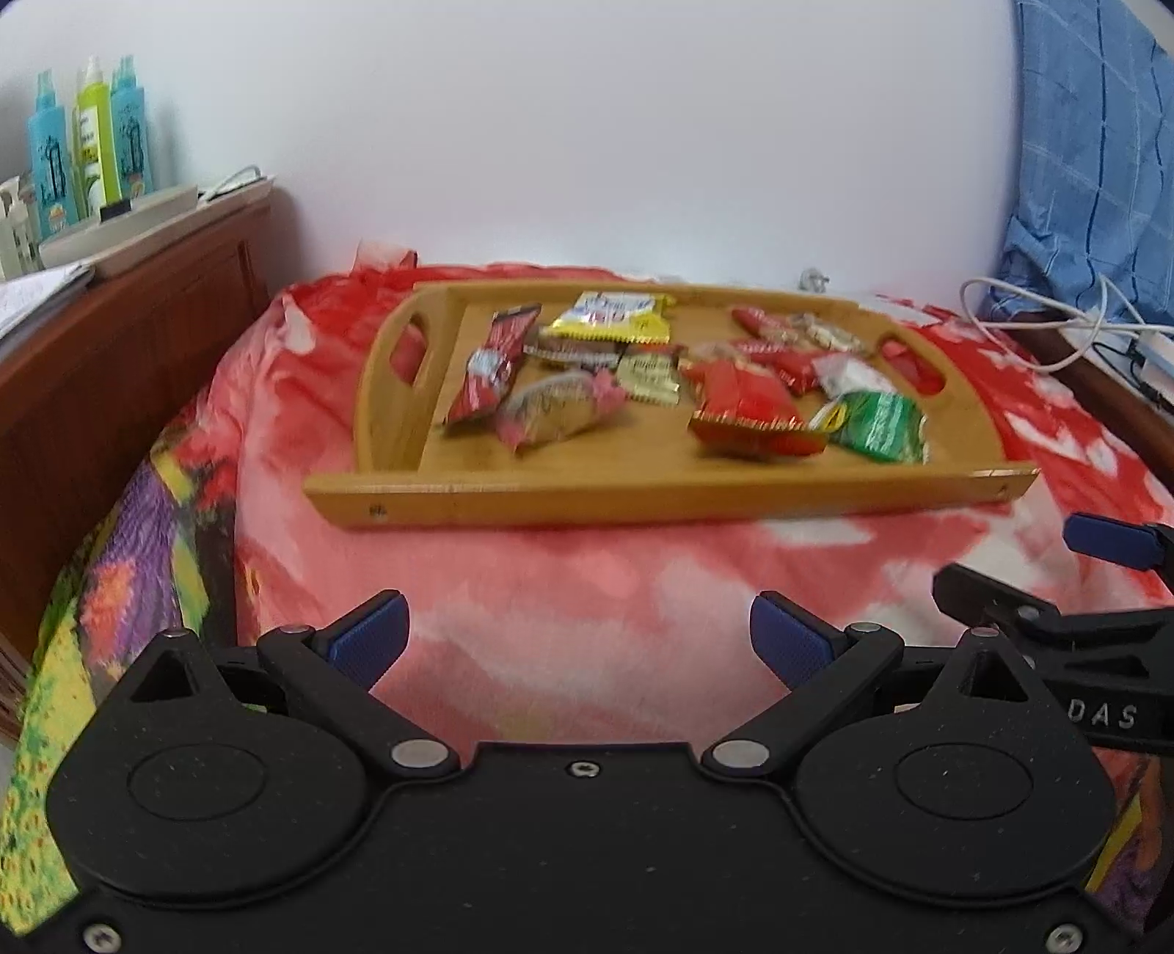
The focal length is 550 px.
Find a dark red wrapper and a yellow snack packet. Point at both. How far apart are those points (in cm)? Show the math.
Dark red wrapper: pixel (491, 372), depth ≈ 28.2 cm
Yellow snack packet: pixel (605, 316), depth ≈ 33.5 cm
Difference across the image ≈ 7.6 cm
Depth difference = 33.5 − 28.2 = 5.3 cm
Distance = √(difference across the image² + depth difference²) = √(7.6² + 5.3²) = 9.3 cm
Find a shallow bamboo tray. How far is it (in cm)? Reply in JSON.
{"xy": [434, 492], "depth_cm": 20.7}
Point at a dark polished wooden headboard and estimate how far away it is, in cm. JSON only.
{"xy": [173, 336], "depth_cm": 33.3}
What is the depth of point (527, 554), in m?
0.21
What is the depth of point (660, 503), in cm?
21.9
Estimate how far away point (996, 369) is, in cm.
42.8
